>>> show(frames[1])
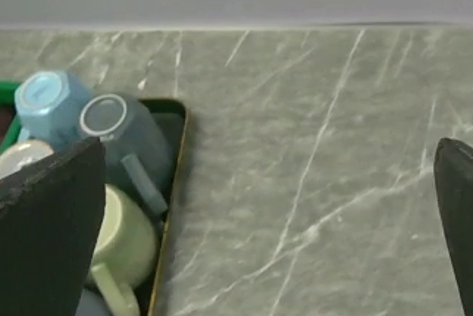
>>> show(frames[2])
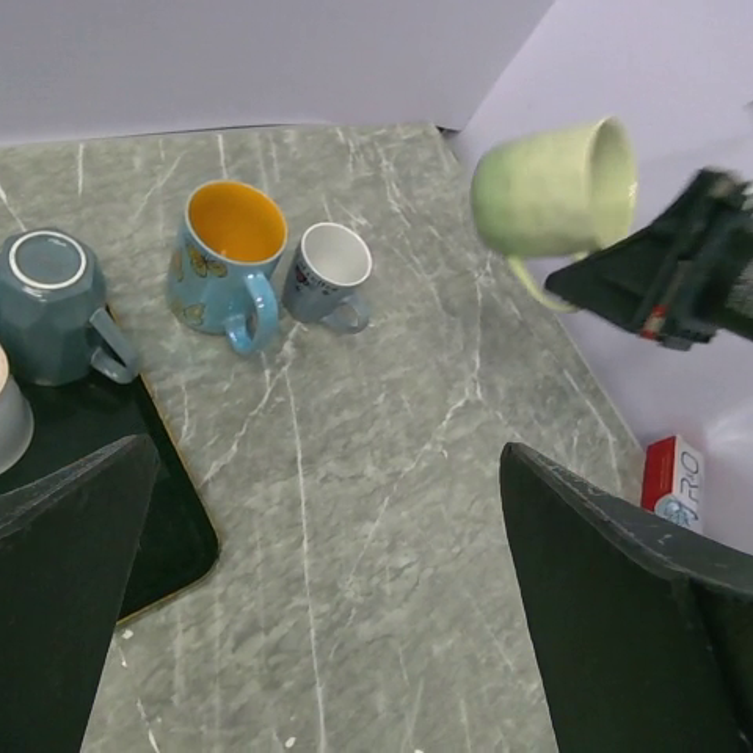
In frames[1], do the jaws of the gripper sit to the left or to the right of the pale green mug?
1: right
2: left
1
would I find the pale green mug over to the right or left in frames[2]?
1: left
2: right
2
